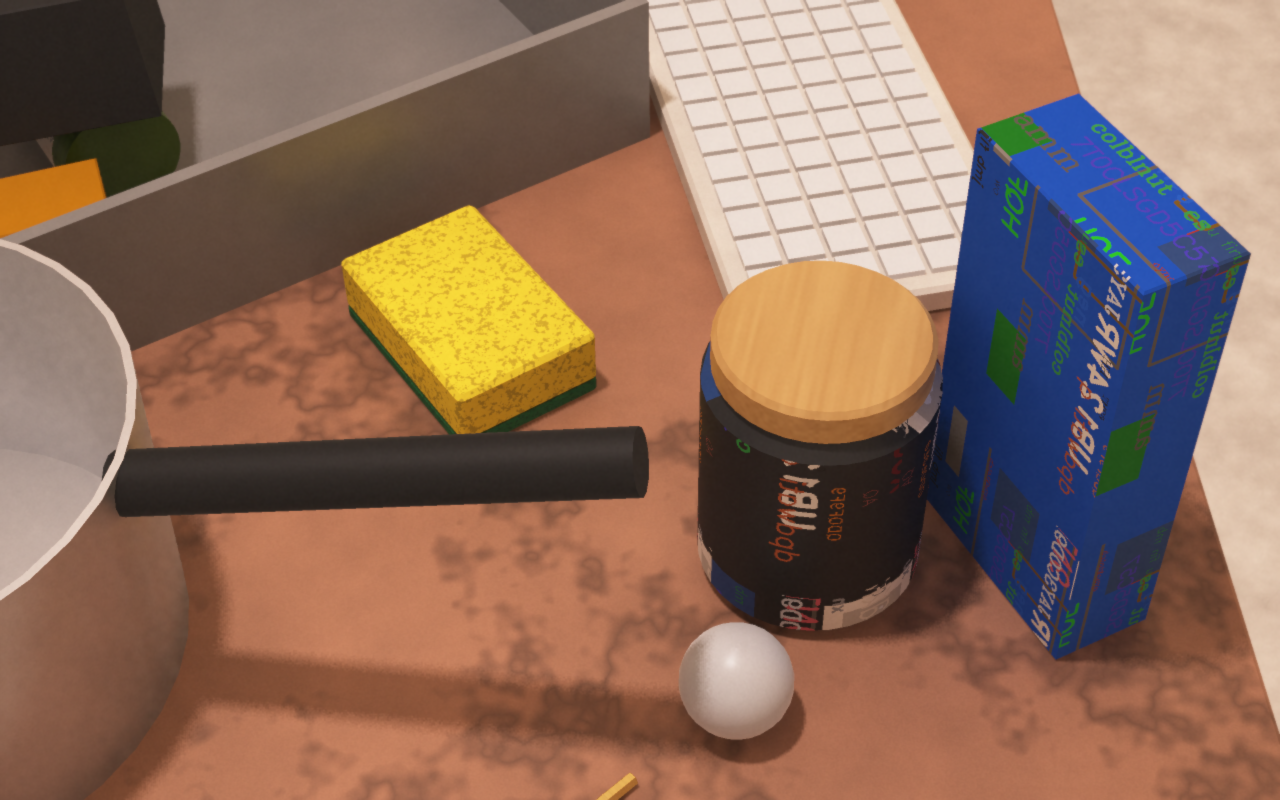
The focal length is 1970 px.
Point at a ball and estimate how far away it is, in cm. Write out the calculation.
Position in the image: (736, 680)
Endpoints: (736, 622), (736, 739)
Size in the image = 739 - 622 = 117 px
Physical size: about 3.9 cm
Depth = focal length * physical size / size in the image = 1970 * 3.9 / 117 = 65.7 cm
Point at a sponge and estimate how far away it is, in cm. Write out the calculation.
Position in the image: (470, 325)
Endpoints: (403, 379), (533, 270)
Size in the image = sqrt((533 - 403)^2 + (379 - 270)^2) = 170 px
Physical size: about 6.9 cm
Depth = focal length * physical size / size in the image = 1970 * 6.9 / 170 = 80.0 cm
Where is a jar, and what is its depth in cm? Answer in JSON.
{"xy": [816, 443], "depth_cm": 64.5}
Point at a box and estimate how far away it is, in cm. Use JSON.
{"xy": [1076, 367], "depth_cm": 62.4}
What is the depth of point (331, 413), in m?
0.794
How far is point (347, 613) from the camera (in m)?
0.725
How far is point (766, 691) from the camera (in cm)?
66.1
